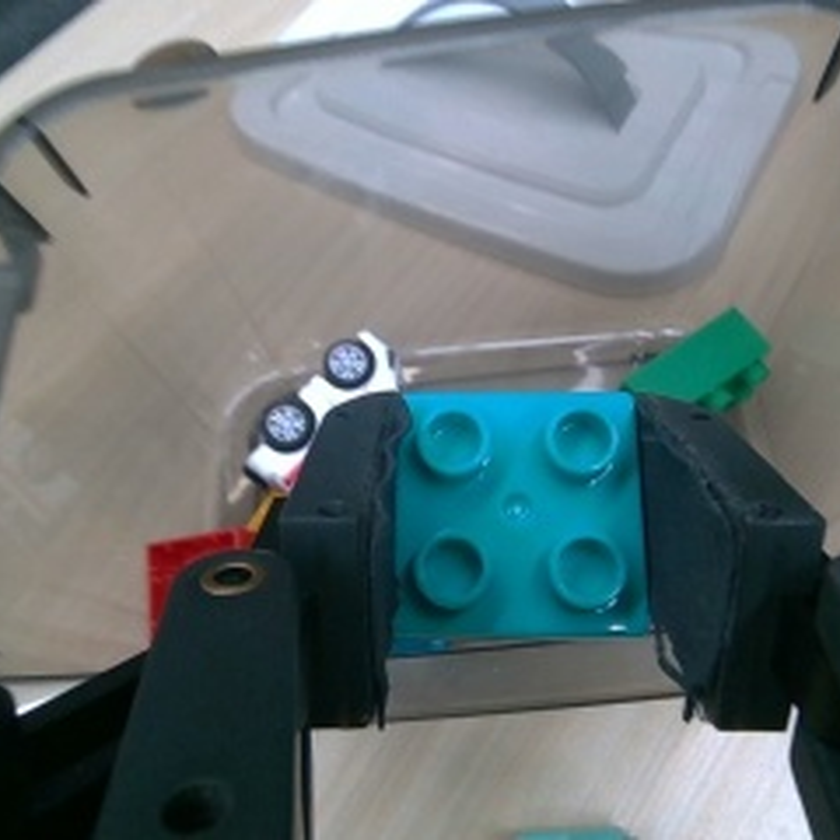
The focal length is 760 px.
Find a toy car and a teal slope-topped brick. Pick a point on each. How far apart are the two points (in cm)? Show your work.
Toy car: pixel (362, 365), depth ≈ 25.0 cm
Teal slope-topped brick: pixel (519, 565), depth ≈ 9.9 cm
Gap in the image plane ≈ 5.3 cm
Depth gap = 25.0 - 9.9 = 15.1 cm
Total distance = √(gap in the image plane² + depth gap²) = √(5.3² + 15.1²) = 16.0 cm
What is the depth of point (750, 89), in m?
0.21
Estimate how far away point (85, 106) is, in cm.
19.7
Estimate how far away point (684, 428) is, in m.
0.09
